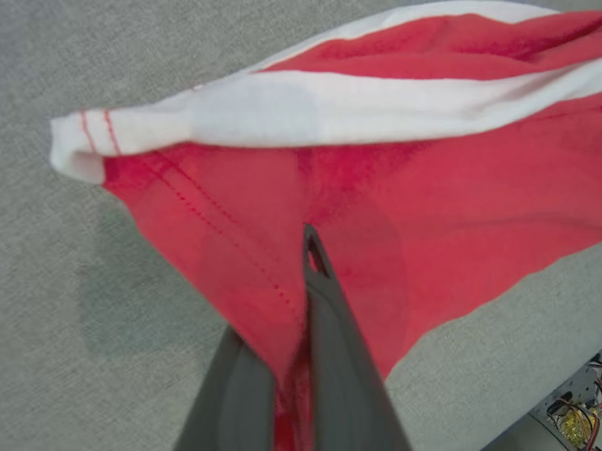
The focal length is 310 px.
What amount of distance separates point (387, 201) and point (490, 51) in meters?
0.09

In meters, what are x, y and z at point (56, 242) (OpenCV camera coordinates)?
(-0.112, 0.008, 0.132)

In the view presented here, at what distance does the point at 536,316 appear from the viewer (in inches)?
8.22

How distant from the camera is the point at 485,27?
0.15 metres

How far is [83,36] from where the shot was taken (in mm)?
125

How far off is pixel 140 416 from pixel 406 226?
16.6 centimetres

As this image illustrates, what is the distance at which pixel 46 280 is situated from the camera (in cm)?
13.3

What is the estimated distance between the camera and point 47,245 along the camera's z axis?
0.13 meters

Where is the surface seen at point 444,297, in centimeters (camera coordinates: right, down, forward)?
(8.0, 4.0, 17.7)

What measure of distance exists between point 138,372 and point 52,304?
5.3 cm

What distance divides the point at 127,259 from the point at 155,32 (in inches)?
4.15

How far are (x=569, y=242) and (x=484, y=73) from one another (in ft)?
0.41

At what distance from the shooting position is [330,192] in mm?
140

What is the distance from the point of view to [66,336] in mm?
138

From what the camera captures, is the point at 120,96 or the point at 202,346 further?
the point at 202,346

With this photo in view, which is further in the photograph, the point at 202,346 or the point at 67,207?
the point at 202,346

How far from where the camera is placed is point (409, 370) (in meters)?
0.19

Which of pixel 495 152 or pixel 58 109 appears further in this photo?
pixel 495 152

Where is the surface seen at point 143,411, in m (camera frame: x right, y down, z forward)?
(-0.080, 0.095, 0.152)

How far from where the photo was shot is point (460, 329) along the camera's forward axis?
0.19 meters

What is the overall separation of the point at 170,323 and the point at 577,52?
0.804 ft
